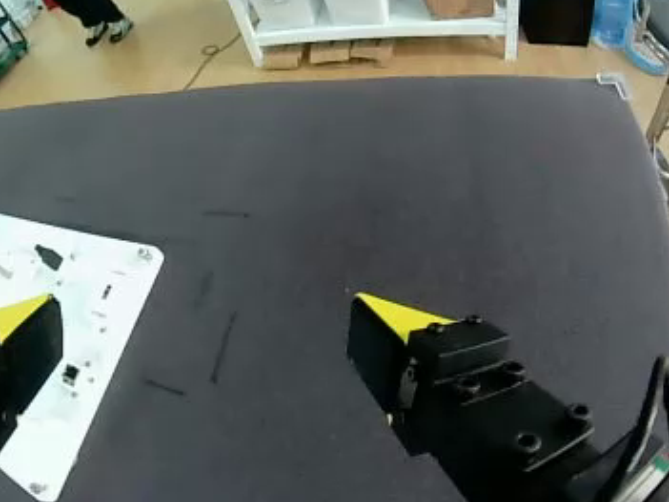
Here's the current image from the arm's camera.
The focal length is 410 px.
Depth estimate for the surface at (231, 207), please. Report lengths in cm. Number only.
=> 35.7
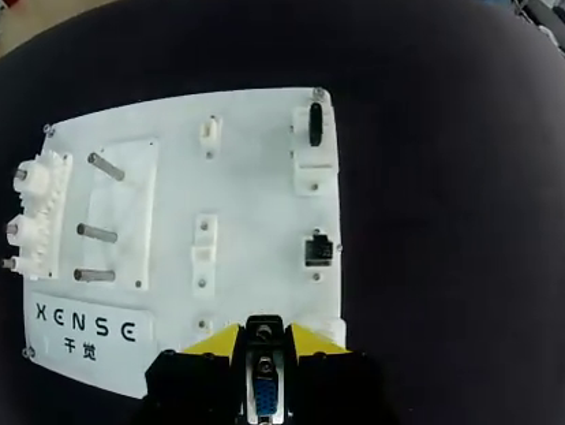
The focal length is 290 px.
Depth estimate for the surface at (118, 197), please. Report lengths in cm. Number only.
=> 20.5
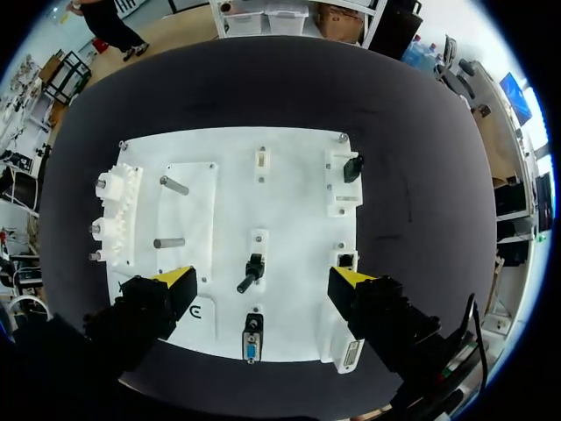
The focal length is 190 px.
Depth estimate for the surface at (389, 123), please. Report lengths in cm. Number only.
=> 19.5
